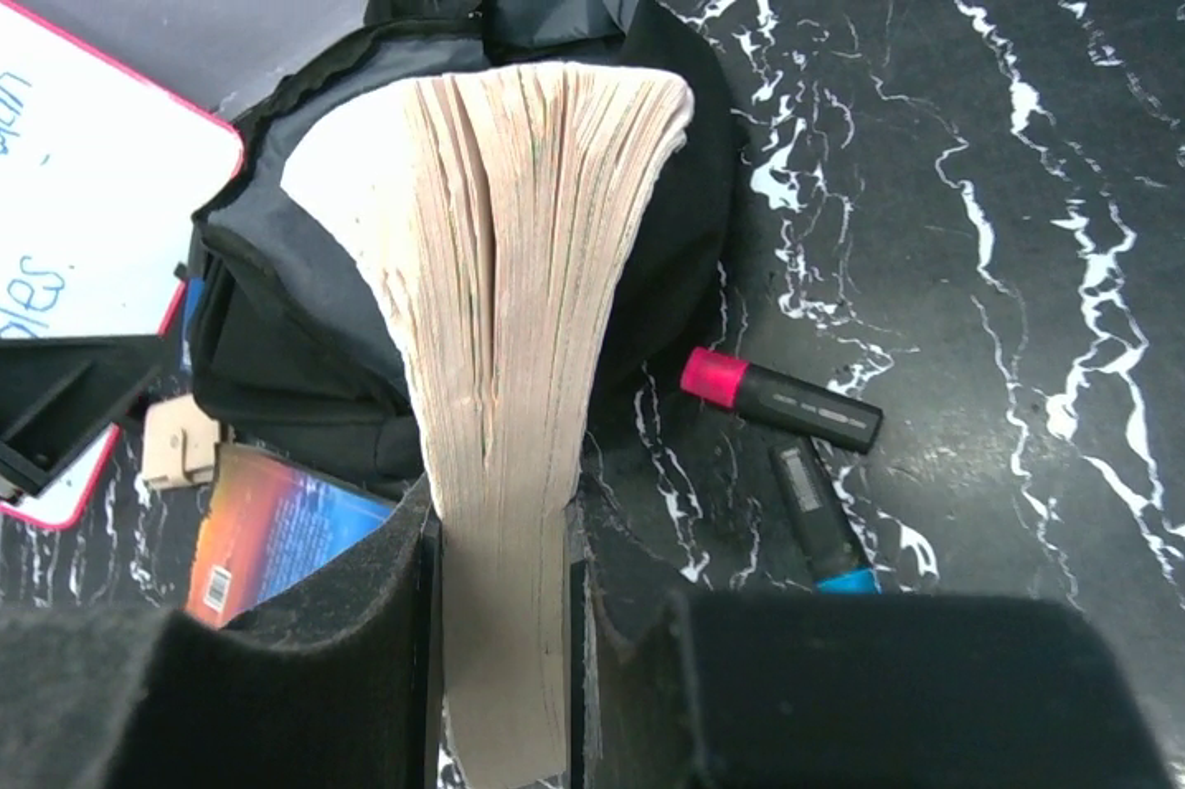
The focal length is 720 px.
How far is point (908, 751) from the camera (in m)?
0.030
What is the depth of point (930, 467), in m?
0.352
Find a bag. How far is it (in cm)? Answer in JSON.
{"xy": [327, 354], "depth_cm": 41.4}
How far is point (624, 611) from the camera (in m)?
0.075
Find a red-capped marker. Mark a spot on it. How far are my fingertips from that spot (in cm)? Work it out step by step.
Where the fingertips would meet: pixel (511, 488), depth ≈ 14.9 cm
Red-capped marker: pixel (768, 396), depth ≈ 38.3 cm
Forward = object depth - fingertip depth = 38.3 - 14.9 = 23.4 cm
Right of the fingertips ≈ 12.5 cm
Down from the fingertips ≈ -2.1 cm
Distance = √(forward² + right² + down²) = √(23.4² + 12.5² + (-2.1)²) = 26.6 cm
